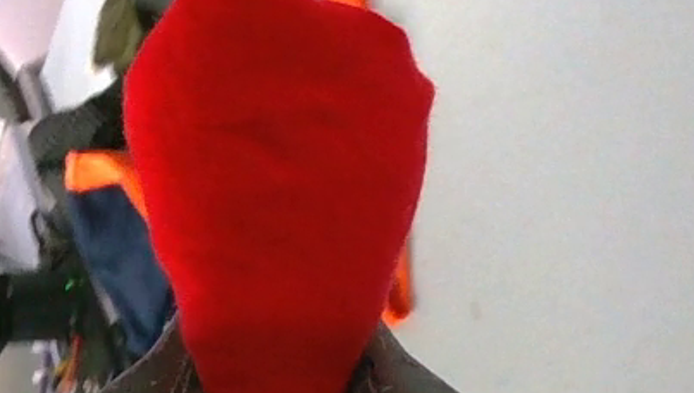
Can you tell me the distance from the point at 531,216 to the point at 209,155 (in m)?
0.228

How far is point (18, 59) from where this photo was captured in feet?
2.609

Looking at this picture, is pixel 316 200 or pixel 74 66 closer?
pixel 316 200

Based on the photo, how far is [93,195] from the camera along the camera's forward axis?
0.407 meters

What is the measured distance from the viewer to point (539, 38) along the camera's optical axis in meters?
0.304

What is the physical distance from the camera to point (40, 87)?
770 mm

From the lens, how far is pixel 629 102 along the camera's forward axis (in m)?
0.275

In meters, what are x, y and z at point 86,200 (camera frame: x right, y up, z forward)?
(-0.148, -0.002, 0.409)

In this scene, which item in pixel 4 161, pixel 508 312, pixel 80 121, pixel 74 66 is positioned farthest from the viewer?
pixel 4 161

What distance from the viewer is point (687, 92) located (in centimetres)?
26.0

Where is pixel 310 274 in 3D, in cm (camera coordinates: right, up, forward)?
(-0.5, -1.0, 9.7)

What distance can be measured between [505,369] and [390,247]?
22.1cm

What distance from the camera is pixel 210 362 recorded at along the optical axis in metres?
0.095

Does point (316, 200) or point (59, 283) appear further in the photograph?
point (59, 283)

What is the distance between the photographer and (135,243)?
1.307ft

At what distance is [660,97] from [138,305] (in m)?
0.294

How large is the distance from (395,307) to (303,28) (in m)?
0.264

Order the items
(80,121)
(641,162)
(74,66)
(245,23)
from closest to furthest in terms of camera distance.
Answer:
1. (245,23)
2. (641,162)
3. (80,121)
4. (74,66)

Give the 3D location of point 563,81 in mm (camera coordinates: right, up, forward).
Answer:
(83, 44, 295)

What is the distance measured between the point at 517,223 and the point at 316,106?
0.223 m

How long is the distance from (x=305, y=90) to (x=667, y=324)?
206 mm

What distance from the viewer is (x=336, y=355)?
0.099 m

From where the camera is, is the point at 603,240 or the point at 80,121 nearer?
the point at 603,240
